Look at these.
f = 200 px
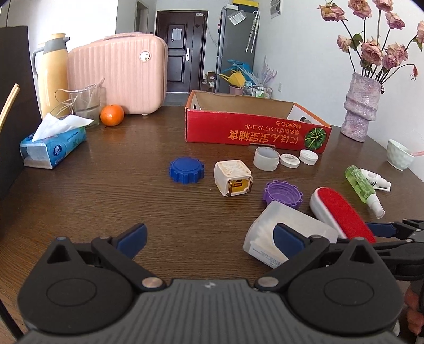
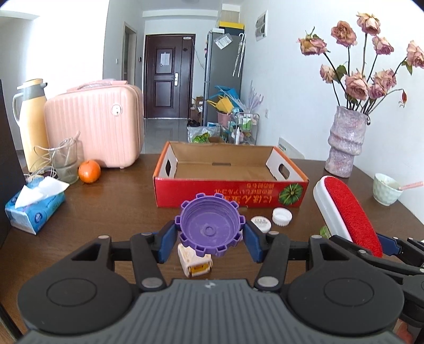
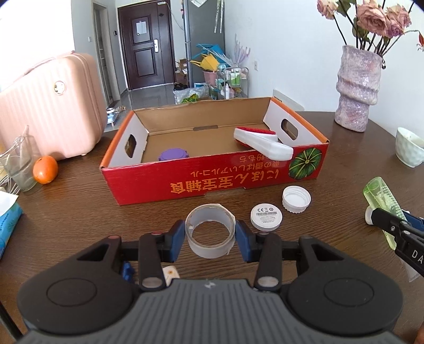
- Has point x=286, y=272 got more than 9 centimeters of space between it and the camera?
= yep
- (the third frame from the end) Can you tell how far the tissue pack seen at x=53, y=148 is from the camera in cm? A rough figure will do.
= 27
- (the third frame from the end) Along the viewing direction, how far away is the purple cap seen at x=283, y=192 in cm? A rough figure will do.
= 26
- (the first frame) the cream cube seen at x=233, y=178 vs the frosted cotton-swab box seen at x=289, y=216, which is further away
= cream cube
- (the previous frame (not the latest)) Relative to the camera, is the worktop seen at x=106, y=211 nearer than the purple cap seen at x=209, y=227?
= nope
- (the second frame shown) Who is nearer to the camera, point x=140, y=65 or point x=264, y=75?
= point x=264, y=75
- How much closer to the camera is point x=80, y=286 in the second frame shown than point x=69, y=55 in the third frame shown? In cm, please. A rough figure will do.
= 22
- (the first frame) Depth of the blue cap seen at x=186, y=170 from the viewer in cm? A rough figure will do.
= 28
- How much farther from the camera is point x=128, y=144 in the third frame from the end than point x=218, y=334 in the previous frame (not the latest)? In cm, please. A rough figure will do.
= 34
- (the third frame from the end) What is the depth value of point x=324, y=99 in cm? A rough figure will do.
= 107
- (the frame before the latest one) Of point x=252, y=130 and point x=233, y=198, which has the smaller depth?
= point x=233, y=198
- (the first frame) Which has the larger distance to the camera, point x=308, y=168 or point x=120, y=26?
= point x=120, y=26
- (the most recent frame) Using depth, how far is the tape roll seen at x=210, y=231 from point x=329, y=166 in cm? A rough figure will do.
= 26
